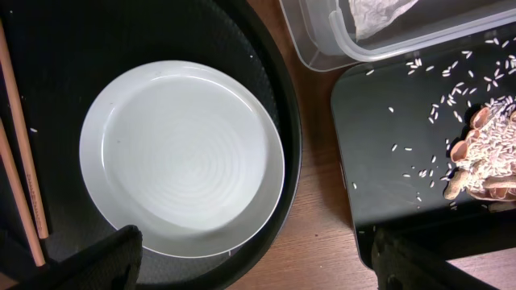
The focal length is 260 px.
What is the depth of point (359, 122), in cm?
24.2
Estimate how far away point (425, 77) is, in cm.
23.1
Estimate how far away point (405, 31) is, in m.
0.217
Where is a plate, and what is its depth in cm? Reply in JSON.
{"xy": [181, 150], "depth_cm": 25.1}
